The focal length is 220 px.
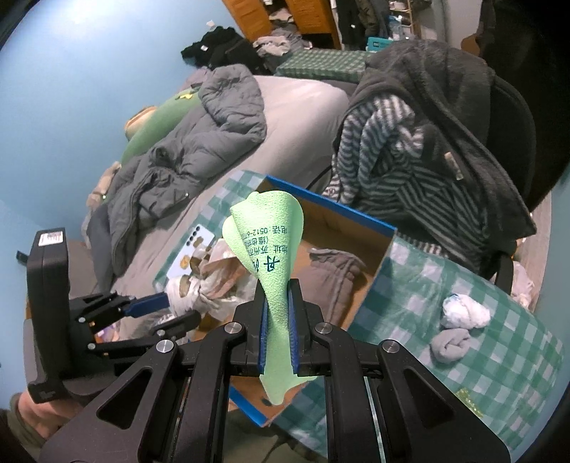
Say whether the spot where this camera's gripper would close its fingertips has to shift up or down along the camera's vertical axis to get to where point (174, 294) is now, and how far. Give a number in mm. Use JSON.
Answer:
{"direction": "down", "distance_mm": 25}

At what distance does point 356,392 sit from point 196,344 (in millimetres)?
57

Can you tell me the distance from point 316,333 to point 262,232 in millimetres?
63

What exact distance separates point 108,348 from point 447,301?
0.401m

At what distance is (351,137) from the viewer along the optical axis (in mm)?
419

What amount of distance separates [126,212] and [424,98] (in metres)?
1.224

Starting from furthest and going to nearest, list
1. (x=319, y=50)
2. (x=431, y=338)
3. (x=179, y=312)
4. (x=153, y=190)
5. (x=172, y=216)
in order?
(x=319, y=50) → (x=172, y=216) → (x=153, y=190) → (x=431, y=338) → (x=179, y=312)

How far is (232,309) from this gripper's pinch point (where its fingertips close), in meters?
0.086

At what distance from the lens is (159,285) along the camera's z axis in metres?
0.491

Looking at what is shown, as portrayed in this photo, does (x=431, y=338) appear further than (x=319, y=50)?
No

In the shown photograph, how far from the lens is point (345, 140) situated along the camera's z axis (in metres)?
0.431

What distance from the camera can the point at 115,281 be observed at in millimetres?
1019

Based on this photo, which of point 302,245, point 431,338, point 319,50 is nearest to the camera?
point 431,338

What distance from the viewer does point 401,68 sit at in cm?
28.5

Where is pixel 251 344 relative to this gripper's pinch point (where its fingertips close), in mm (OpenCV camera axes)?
(-10, 4, -59)

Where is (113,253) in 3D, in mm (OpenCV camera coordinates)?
(-843, 117, 915)

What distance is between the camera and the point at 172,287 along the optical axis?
193mm

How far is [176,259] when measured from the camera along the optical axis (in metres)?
0.505

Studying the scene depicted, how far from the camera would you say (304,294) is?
30.5cm

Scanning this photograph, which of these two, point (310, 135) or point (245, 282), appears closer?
point (245, 282)

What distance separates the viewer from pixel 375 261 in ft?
1.090

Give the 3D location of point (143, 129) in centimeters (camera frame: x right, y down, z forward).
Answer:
(-97.4, -74.1, 127.6)

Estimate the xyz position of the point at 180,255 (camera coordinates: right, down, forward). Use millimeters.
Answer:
(-235, 62, 504)

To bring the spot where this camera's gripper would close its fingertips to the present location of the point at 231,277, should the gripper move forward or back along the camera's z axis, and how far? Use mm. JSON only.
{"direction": "forward", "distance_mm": 57}

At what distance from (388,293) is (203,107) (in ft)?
4.231

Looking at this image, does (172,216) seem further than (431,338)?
Yes

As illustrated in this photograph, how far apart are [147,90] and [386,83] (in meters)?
1.963
